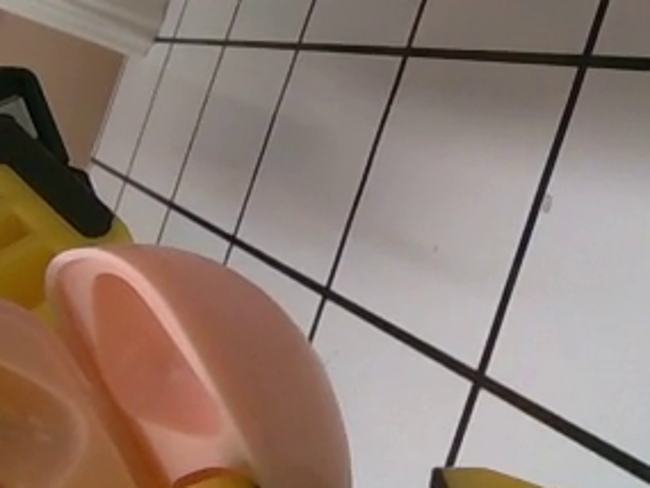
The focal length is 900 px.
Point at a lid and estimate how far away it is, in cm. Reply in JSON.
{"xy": [210, 386], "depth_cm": 8.6}
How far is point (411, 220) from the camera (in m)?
0.32
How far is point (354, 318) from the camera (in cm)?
33.5
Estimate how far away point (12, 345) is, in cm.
9.2
